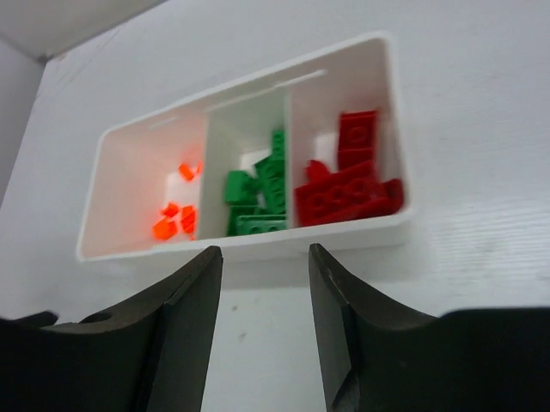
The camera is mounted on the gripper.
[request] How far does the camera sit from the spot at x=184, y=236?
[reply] About 0.381 metres.
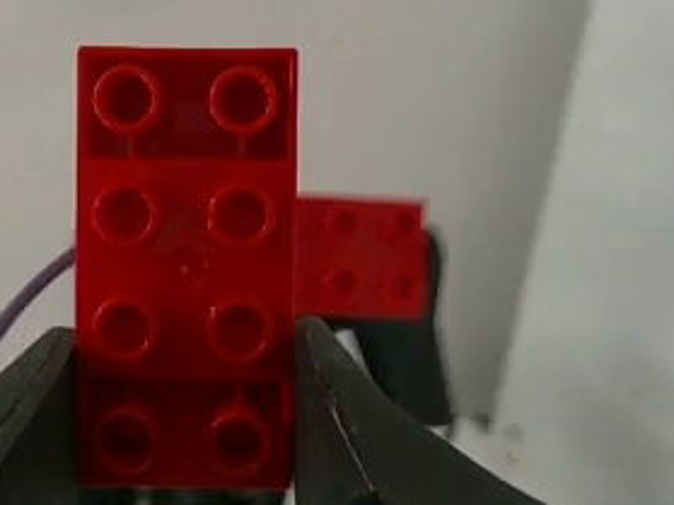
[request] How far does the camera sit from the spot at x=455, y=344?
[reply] About 0.810 metres.
